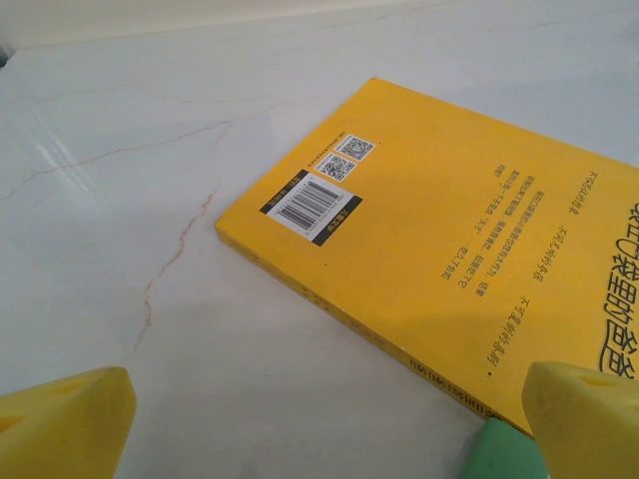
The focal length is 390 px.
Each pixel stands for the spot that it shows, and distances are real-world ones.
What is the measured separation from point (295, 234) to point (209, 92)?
165 mm

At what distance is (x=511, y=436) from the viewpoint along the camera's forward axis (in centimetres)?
12.2

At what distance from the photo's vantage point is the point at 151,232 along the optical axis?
20.7 centimetres

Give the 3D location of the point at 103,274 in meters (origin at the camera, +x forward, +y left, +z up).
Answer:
(0.192, 0.107, -0.019)

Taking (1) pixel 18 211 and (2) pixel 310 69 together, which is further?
(2) pixel 310 69

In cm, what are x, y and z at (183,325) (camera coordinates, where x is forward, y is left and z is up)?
(17.1, 6.0, -3.9)

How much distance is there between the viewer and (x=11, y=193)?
0.24 m

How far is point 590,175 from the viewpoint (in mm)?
186

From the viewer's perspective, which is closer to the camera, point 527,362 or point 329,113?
point 527,362

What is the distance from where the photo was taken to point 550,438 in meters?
0.08

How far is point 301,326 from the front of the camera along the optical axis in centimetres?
16.5

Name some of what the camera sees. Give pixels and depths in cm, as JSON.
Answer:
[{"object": "pale green flat packet", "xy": [496, 455], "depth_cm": 11.9}]

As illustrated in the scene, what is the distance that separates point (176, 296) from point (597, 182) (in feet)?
0.67

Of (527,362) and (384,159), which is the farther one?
(384,159)

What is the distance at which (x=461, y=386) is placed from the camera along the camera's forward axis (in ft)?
0.44

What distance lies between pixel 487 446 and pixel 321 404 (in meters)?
0.06

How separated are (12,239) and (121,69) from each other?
17.8 cm

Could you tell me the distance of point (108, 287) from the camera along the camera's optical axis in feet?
0.61
